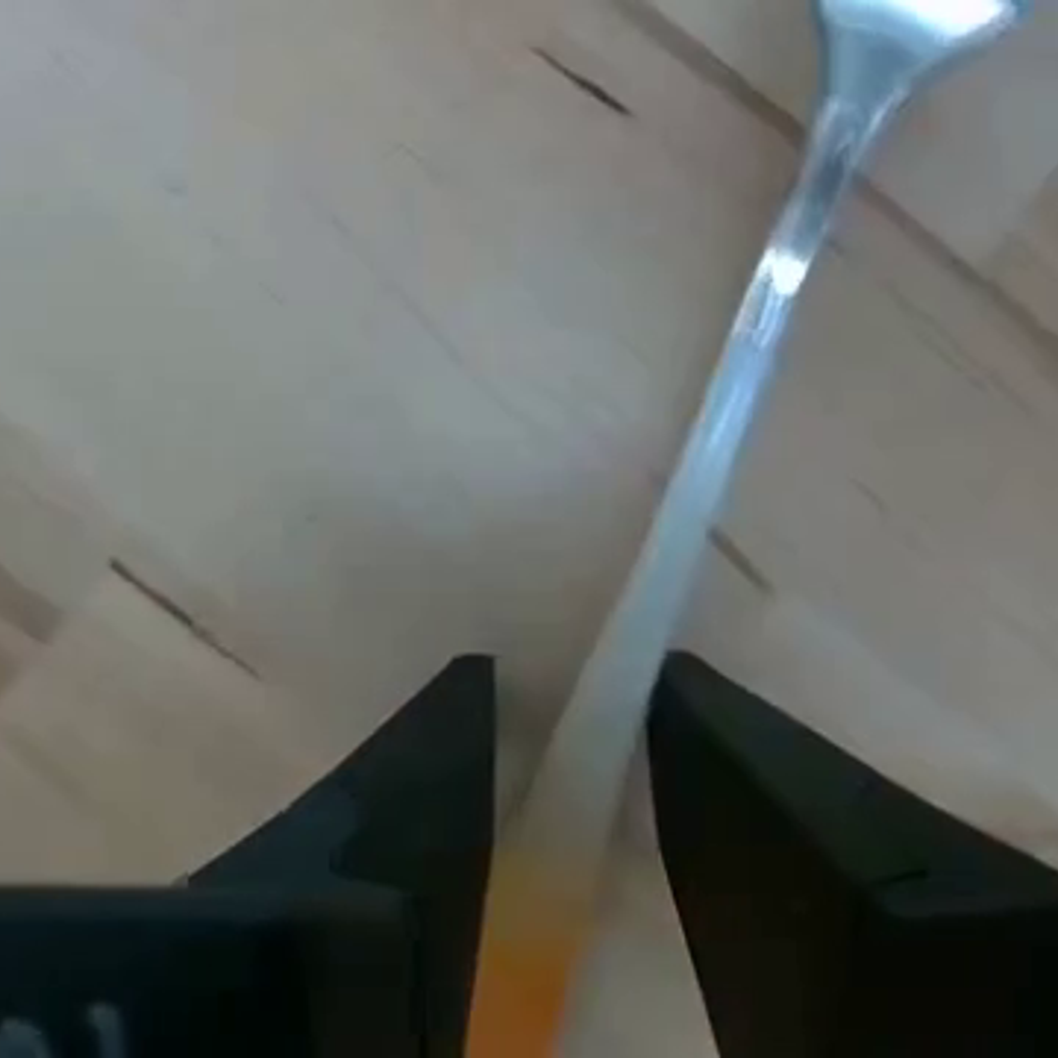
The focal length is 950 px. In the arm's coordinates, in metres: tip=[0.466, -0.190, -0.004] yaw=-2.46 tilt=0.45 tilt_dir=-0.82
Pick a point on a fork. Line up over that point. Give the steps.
Fork: at (706, 515)
Spot straight below the gripper: (572, 695)
Offset right in the image ≈ 0.015 m
Offset up in the image ≈ 0.020 m
Image right, in the arm's axes = (cos(yaw), sin(yaw)) = (cos(-2.46), sin(-2.46)) = (-0.777, -0.630)
Image up, in the arm's axes = (-sin(yaw), cos(yaw)) = (0.630, -0.777)
Move = offset right * image right + offset up * image up = 0.015 * (-0.777, -0.630) + 0.020 * (0.630, -0.777) = (0.001, -0.025) m
Goal = tip + move = (0.466, -0.190) + (0.001, -0.025) = (0.467, -0.215) m
Length of the move = sqrt(0.001^2 + (-0.025)^2) = 0.025 m
Lined up before moving (within 0.02 m)? 0.025 >= 0.02, so no
